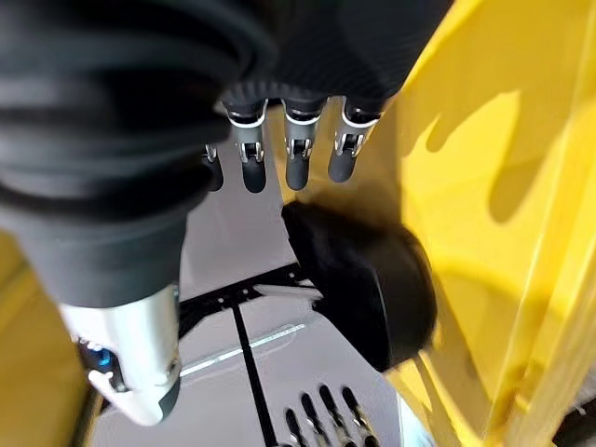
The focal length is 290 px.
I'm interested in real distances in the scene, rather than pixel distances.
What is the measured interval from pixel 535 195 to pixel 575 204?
0.045ft

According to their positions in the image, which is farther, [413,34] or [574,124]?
[574,124]

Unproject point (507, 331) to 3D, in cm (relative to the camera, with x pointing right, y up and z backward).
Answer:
(11.2, -4.7, -14.7)

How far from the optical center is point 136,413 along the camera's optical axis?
0.281 feet

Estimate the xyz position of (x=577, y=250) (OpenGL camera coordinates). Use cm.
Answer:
(10.7, -0.5, -10.6)

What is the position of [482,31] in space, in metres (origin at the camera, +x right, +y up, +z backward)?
(0.075, 0.078, -0.110)

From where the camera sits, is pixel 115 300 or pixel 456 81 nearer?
pixel 115 300

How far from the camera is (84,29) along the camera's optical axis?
3.6 centimetres

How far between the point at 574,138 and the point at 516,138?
0.02 meters

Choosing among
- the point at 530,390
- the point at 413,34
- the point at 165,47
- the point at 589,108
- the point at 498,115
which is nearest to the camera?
the point at 165,47

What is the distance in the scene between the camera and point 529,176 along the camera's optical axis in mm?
113

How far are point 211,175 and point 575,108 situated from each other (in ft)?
0.38

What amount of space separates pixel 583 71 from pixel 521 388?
0.15 m

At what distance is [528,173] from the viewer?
4.43 inches

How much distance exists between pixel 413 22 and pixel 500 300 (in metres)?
0.14

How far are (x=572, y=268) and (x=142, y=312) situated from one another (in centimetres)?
14.7

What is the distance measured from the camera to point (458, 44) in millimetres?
121

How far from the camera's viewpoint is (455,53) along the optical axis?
12.3 centimetres

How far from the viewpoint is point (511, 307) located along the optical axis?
140mm

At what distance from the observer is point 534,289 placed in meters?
0.13

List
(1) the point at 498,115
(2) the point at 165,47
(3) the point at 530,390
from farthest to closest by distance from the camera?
(3) the point at 530,390, (1) the point at 498,115, (2) the point at 165,47

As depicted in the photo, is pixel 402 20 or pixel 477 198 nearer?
pixel 402 20

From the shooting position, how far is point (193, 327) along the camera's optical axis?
0.56m
